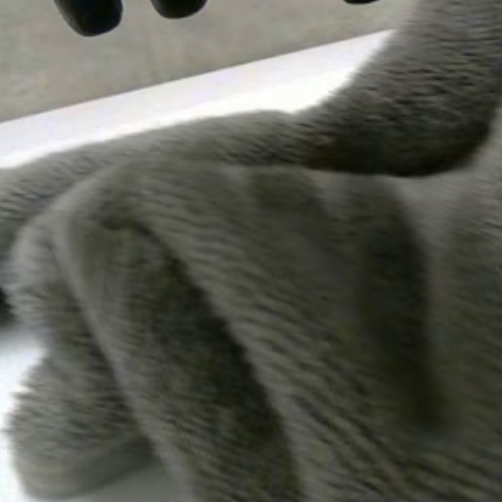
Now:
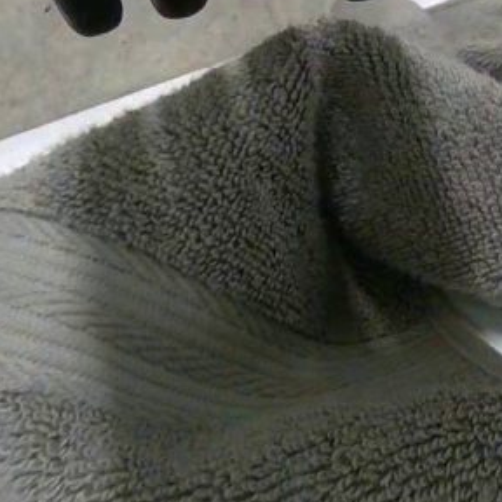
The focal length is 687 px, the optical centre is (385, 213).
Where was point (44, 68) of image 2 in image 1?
out of view
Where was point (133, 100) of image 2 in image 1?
out of view
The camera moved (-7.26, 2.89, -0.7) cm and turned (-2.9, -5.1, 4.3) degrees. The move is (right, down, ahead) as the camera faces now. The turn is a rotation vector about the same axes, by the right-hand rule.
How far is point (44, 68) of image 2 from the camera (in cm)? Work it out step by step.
In image 1: out of view, so can't triangulate
Depth by eye ≈ 65.6 cm
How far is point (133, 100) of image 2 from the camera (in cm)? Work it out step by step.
In image 1: out of view, so can't triangulate
Depth by eye ≈ 66.9 cm
